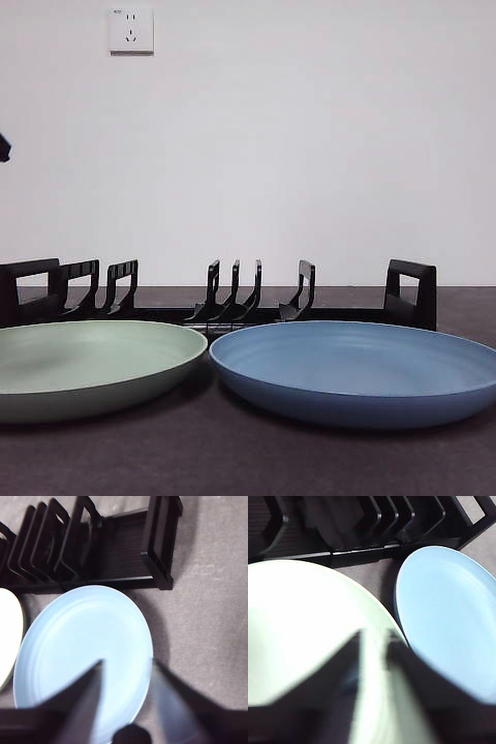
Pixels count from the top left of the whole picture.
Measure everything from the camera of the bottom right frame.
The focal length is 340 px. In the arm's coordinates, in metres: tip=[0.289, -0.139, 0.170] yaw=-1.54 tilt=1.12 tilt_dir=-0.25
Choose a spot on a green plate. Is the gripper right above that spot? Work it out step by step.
Green plate: at (265, 639)
Spot straight below the gripper: (264, 737)
Offset right in the picture ≈ -0.015 m
Offset up in the picture ≈ 0.071 m
Picture right, in the arm's axes = (cos(yaw), sin(yaw)) = (cos(-1.54), sin(-1.54)) = (0.031, -1.000)
Picture up, in the arm's axes = (-sin(yaw), cos(yaw)) = (1.000, 0.031)
Move = offset right · picture right + offset up · picture up = -0.015 · (0.031, -1.000) + 0.071 · (1.000, 0.031) = (0.071, 0.017) m
Target = tip + move = (0.289, -0.139) + (0.071, 0.017) = (0.360, -0.122) m
Length of the move = √(0.071² + 0.017²) = 0.073 m
Lined up (within 0.02 m)? 0.073 ≥ 0.02, so no
